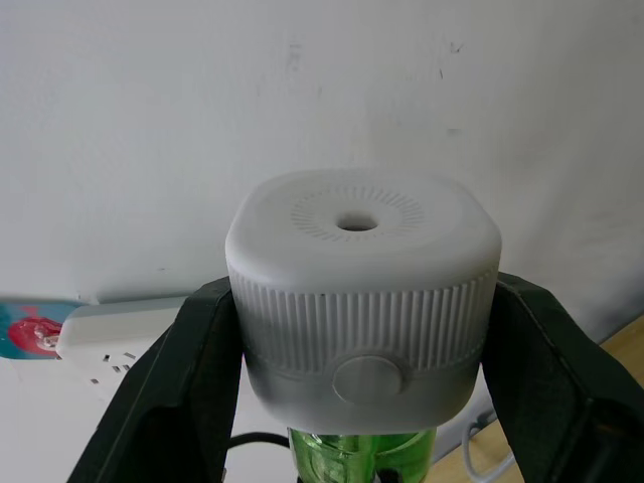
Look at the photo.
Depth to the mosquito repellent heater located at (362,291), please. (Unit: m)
The camera is separated from the mosquito repellent heater located at (362,291) by 0.067 m.
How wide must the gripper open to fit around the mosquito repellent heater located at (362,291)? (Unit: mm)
In reality, the mosquito repellent heater located at (362,291) is 49 mm wide.
